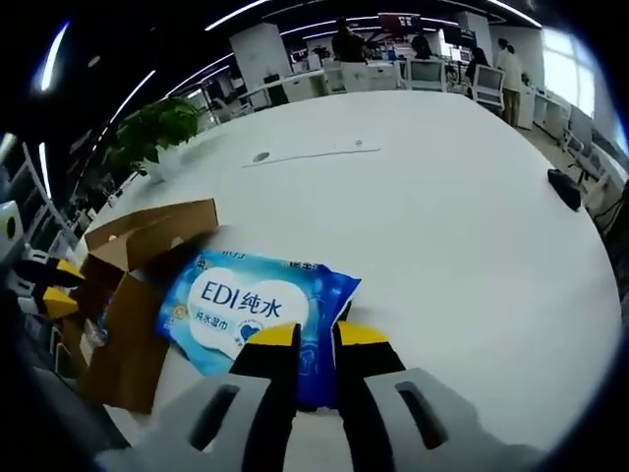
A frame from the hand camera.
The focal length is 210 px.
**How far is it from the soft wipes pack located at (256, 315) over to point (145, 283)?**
The soft wipes pack located at (256, 315) and point (145, 283) are 0.134 meters apart.

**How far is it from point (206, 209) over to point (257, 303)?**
Point (206, 209) and point (257, 303) are 0.168 meters apart.

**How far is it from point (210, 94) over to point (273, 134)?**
Point (210, 94) and point (273, 134) are 5.985 meters apart.

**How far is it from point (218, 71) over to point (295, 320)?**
Point (218, 71) and point (295, 320) are 6.537 meters apart.

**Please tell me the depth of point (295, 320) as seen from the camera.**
Measured from the camera, point (295, 320) is 0.134 meters away.

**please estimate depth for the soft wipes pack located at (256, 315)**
The z-distance from the camera to the soft wipes pack located at (256, 315) is 0.140 meters.

